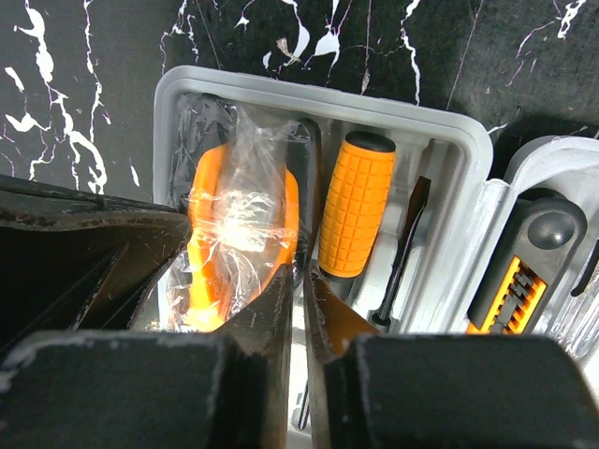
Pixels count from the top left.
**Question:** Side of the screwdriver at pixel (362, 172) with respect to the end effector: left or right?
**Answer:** Right!

